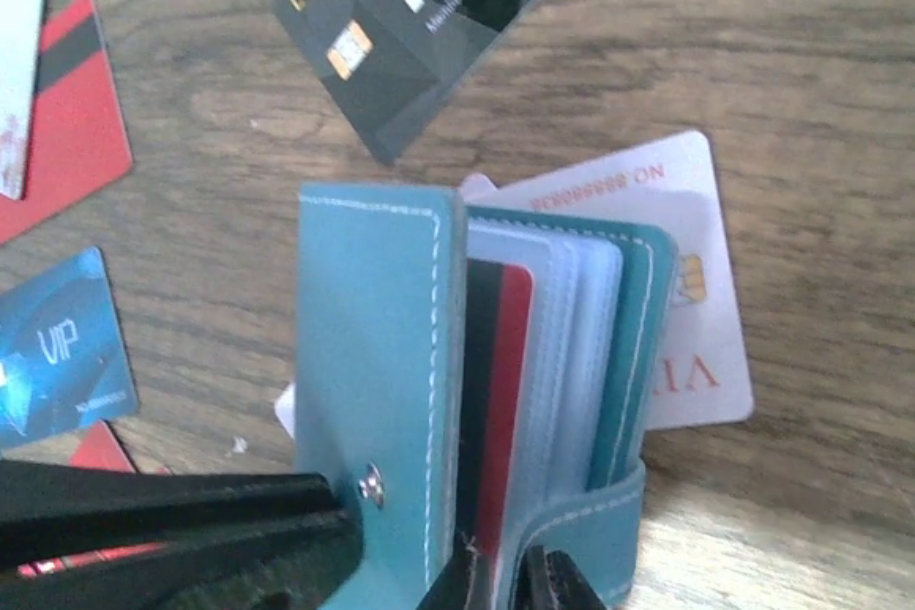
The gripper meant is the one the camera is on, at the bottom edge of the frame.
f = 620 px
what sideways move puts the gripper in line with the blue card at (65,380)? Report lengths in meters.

0.150 m left

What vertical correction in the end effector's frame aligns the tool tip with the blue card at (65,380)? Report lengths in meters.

0.021 m down

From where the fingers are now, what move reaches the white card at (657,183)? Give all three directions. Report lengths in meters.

0.028 m right; 0.053 m up; 0.049 m forward

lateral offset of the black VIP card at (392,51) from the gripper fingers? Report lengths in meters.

0.027 m left

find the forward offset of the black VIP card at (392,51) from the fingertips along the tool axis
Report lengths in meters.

0.084 m

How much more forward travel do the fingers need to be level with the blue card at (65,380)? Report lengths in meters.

0.111 m

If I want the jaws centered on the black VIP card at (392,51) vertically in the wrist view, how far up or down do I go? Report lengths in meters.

0.077 m up

